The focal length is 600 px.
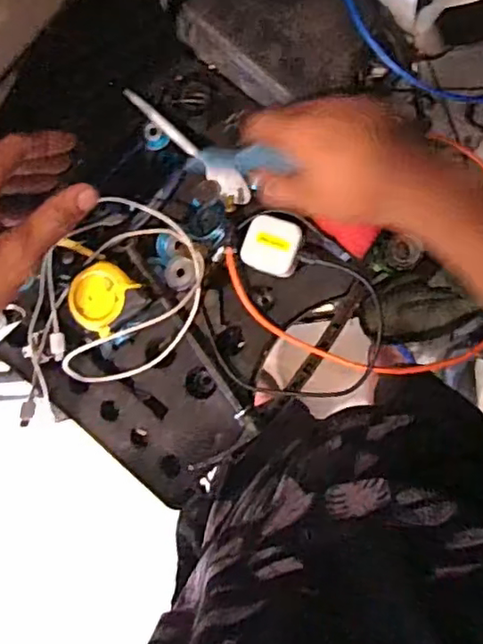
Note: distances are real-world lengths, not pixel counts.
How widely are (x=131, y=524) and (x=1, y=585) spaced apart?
337 millimetres

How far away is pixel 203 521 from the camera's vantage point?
644 mm

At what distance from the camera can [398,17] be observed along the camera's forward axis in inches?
19.06

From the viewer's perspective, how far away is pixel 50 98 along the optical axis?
19.65 inches

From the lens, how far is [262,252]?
1.634 ft

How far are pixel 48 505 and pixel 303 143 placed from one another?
1.500m

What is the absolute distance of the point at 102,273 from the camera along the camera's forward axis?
524 millimetres

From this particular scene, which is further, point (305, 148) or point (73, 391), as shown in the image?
point (73, 391)

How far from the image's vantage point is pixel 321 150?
0.381m

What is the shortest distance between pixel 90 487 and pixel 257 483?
1225mm

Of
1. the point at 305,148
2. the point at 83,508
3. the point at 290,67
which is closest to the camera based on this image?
the point at 305,148

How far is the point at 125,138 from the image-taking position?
55.0cm

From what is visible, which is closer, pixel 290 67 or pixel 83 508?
pixel 290 67

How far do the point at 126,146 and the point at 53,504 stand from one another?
133.4 centimetres

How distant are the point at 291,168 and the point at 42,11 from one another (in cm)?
18.0

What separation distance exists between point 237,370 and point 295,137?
0.711ft

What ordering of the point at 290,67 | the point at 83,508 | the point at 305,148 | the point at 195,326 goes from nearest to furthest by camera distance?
the point at 305,148
the point at 290,67
the point at 195,326
the point at 83,508

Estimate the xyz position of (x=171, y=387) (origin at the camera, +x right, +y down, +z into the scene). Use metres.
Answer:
(-0.060, 0.054, 0.547)

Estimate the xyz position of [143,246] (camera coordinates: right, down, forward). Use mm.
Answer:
(-90, -74, 562)

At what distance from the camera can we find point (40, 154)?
0.384 m

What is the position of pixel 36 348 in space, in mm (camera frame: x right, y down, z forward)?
(-181, 20, 553)

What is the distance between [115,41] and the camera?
51.1cm

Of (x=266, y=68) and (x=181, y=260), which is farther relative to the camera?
(x=181, y=260)
